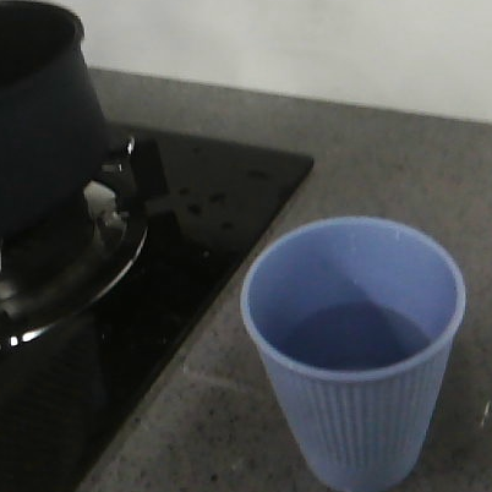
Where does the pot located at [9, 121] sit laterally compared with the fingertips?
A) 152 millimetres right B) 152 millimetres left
B
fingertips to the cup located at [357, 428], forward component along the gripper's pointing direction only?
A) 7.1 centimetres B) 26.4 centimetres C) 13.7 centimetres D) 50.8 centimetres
A
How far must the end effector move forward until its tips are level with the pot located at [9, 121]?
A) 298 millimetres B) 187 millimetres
B
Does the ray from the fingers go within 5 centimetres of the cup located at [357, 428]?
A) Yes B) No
B
